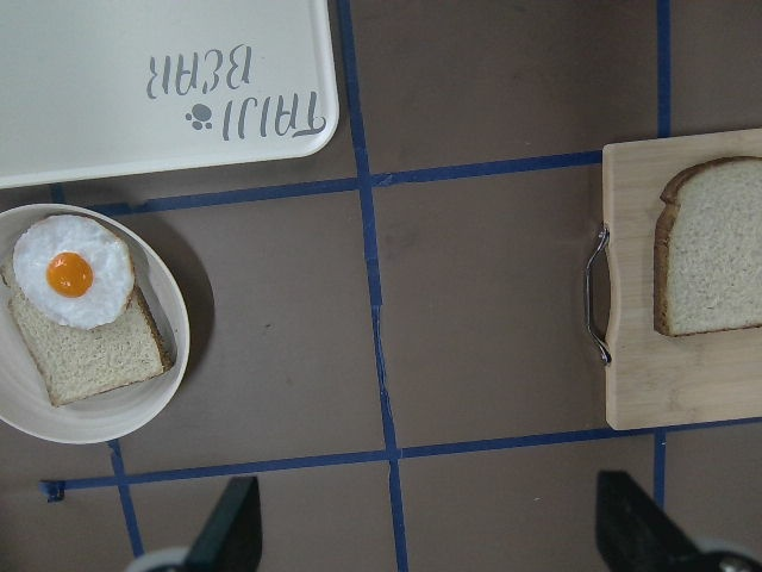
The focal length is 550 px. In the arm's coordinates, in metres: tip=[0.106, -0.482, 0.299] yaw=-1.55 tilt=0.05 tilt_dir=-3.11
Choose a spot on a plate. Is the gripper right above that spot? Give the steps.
Plate: at (107, 416)
Going straight down, the gripper lands at: (398, 297)
Offset right in the image ≈ -0.250 m
Offset up in the image ≈ -0.098 m
Image right, in the arm's axes = (cos(yaw), sin(yaw)) = (cos(-1.55), sin(-1.55)) = (0.021, -1.000)
Image up, in the arm's axes = (-sin(yaw), cos(yaw)) = (1.000, 0.021)
Move = offset right × image right + offset up × image up = -0.250 × (0.021, -1.000) + (-0.098) × (1.000, 0.021) = (-0.103, 0.248) m
Target = tip + move = (0.106, -0.482) + (-0.103, 0.248) = (0.003, -0.234) m
Length of the move = √((-0.103)² + 0.248²) = 0.269 m
Lined up (within 0.02 m)? 0.269 ≥ 0.02, so no
